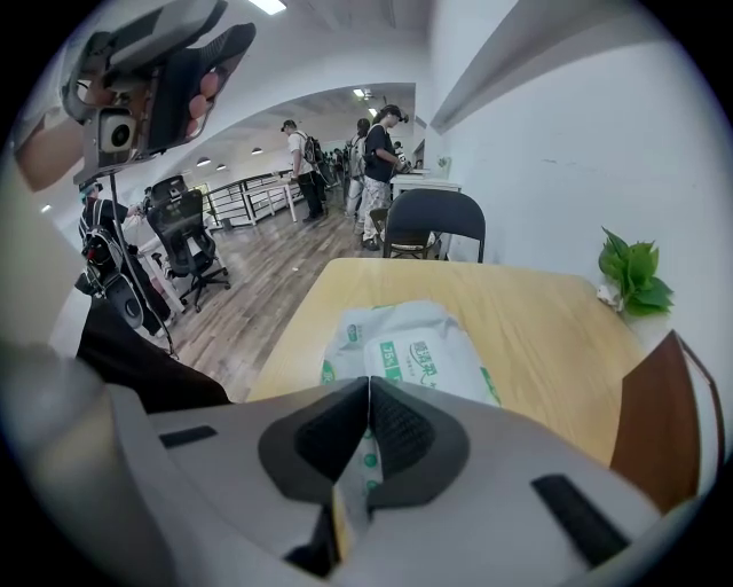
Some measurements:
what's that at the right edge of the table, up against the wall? a green leafy plant
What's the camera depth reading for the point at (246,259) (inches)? 76.8 in.
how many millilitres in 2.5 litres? 2500 mL
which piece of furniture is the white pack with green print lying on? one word table
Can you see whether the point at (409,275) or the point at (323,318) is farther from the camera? The point at (409,275).
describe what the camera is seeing A gripper reaches over a wooden table toward a white and green package, with a black chair behind it and people wearing backpacks and headgear in a large white room.
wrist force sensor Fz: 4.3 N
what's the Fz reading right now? 4.3 N
